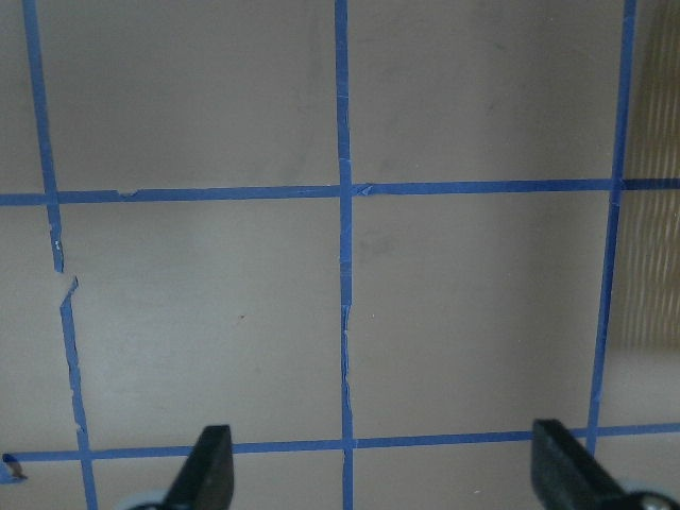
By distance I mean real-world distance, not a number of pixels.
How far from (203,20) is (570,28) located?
0.297m

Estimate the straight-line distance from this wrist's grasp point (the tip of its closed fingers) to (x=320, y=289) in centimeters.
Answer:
28.2

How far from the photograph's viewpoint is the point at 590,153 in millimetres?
426

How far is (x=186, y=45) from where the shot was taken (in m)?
0.392

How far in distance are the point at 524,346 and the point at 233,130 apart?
1.066 feet

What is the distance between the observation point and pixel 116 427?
45.7 centimetres

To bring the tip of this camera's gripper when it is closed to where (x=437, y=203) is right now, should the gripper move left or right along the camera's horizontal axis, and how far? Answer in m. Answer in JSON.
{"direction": "right", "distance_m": 0.071}

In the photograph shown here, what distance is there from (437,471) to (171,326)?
0.947ft

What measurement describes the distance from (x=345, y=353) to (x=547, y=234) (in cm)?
21.0

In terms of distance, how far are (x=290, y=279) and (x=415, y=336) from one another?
4.95 inches

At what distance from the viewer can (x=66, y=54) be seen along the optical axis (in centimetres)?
38.9

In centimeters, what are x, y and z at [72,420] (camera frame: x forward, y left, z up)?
(45.3, 24.8, -15.2)

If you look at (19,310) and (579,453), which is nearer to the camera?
(579,453)

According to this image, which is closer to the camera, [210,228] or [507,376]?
[210,228]

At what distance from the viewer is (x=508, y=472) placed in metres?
0.487

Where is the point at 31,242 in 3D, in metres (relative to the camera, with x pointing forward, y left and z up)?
(0.418, 0.264, 0.010)

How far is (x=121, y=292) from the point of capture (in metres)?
0.431

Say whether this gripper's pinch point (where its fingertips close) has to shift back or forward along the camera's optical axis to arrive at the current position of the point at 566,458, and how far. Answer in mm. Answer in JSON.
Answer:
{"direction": "back", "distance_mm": 38}

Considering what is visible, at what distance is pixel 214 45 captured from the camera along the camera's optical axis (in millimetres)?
393

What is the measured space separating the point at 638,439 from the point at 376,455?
0.260m

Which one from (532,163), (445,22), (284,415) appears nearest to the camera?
(445,22)

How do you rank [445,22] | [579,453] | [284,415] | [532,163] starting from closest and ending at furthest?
[579,453], [445,22], [532,163], [284,415]

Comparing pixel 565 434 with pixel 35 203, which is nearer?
pixel 565 434

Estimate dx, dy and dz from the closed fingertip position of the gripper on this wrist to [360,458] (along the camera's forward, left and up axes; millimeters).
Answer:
(315, -6, -138)

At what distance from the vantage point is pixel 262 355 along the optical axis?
17.69 inches

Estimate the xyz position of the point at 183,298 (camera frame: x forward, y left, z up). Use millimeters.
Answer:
(435, 140, -38)

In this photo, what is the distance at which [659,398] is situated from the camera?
0.478m
